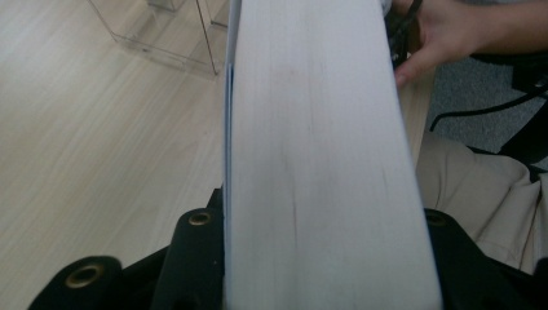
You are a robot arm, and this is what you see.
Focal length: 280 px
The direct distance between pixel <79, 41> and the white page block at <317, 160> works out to 16.6 inches.
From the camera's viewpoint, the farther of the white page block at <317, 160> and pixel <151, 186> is pixel <151, 186>.
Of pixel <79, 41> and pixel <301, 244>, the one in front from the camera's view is pixel <301, 244>.
